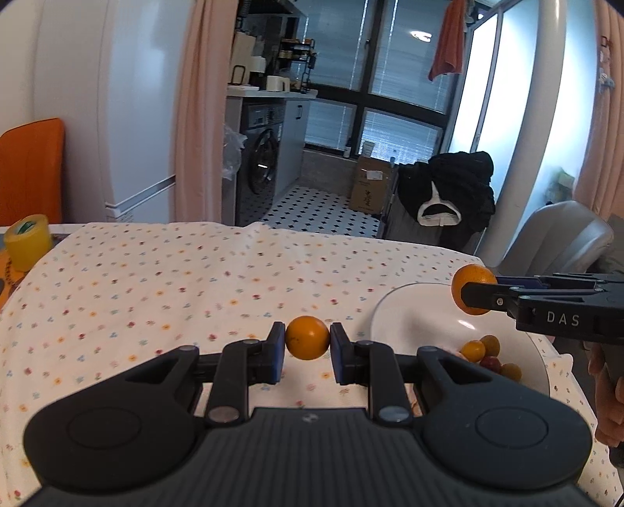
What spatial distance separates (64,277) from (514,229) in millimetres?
1433

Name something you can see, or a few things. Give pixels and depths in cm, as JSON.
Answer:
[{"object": "small orange", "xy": [307, 337], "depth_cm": 13.6}, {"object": "floral cloth", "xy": [195, 281], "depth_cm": 31.3}, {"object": "plate", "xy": [410, 312], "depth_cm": 29.1}]

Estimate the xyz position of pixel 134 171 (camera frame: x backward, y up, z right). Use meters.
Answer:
(-0.792, 0.292, -0.568)

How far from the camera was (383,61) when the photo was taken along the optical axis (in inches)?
83.59

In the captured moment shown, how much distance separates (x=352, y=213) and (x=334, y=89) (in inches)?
47.89

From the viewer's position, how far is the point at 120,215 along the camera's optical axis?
0.783 meters

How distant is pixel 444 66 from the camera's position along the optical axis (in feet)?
4.892

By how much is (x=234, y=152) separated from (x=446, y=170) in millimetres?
988

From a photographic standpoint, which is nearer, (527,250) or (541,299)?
(541,299)

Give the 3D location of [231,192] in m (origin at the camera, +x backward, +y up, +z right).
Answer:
(-1.534, 0.375, -0.425)

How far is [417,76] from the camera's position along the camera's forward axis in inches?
83.13

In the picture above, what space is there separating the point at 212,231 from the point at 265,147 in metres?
1.506

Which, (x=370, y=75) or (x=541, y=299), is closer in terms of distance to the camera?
(x=541, y=299)

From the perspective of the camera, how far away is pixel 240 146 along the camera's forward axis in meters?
1.325

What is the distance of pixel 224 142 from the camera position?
1.278m

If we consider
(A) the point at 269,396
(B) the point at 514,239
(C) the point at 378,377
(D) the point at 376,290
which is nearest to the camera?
(C) the point at 378,377

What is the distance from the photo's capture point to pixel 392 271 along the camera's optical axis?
399 millimetres

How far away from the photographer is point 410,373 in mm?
93
